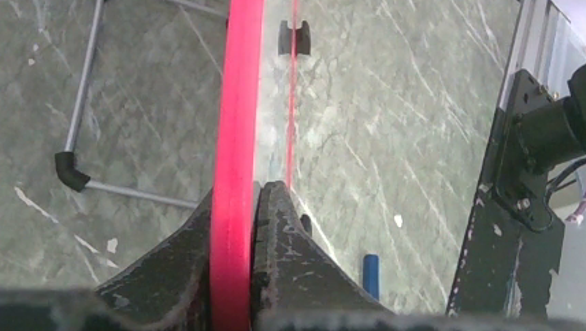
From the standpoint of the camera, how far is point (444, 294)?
1.637 feet

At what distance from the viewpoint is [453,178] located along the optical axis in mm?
559

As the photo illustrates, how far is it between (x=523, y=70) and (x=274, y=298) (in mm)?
680

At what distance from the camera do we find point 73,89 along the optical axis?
355 millimetres

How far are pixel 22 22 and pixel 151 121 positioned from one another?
0.099 metres

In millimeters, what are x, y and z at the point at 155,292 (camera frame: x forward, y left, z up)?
(81, 19, -17)

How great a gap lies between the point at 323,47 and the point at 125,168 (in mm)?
221

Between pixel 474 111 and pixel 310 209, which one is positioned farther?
pixel 474 111

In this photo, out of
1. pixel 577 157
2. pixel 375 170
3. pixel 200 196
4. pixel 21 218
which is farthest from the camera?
pixel 577 157

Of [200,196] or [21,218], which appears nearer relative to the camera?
[21,218]

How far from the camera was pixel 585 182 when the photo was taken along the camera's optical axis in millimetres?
669

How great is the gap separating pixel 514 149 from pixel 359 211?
233 mm

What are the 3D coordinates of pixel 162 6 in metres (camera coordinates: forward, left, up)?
(0.415, 0.094, 0.115)

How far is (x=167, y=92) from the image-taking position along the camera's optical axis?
0.396m

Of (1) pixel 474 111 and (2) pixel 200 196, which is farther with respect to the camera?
(1) pixel 474 111

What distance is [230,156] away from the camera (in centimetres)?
9.4

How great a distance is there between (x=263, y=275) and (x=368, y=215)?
0.393m

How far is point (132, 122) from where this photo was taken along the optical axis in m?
0.373

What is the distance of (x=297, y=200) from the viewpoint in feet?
1.434

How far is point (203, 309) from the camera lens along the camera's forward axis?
2.90 inches

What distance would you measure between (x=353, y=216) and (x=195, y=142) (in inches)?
5.65

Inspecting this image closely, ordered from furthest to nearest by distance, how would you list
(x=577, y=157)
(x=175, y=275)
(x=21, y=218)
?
1. (x=577, y=157)
2. (x=21, y=218)
3. (x=175, y=275)

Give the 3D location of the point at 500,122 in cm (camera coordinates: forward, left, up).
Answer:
(63.2, -22.0, 4.6)
